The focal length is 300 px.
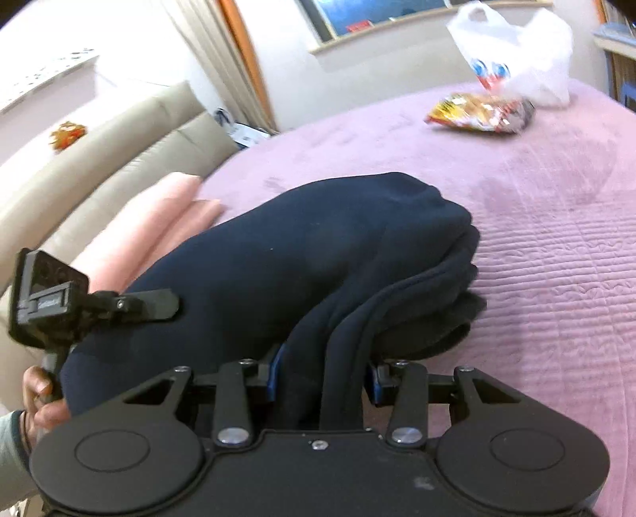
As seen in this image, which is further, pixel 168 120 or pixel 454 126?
pixel 168 120

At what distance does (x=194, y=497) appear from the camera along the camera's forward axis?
0.040 metres

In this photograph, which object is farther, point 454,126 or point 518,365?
point 454,126

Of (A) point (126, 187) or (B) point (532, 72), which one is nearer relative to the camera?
(B) point (532, 72)

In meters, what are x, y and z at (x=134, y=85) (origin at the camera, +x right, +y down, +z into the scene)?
(-1.181, -1.208, 1.293)

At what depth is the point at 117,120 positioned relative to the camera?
111.5 centimetres

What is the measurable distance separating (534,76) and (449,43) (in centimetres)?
121.8

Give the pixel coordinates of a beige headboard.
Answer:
(111, 158)

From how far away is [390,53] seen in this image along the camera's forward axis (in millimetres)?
1465

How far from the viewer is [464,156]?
1.711 feet

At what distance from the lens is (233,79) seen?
1768 millimetres

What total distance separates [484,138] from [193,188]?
82.6 cm

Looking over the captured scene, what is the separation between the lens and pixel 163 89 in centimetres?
137.1

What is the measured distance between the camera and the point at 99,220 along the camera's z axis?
3.392 ft

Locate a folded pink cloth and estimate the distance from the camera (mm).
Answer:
[151,230], 722 mm

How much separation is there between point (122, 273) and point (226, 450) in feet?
2.516

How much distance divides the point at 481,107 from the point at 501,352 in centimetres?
58.5

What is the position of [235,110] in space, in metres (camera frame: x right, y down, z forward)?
(-0.670, -1.298, 1.983)

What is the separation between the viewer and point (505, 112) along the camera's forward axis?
0.481 metres
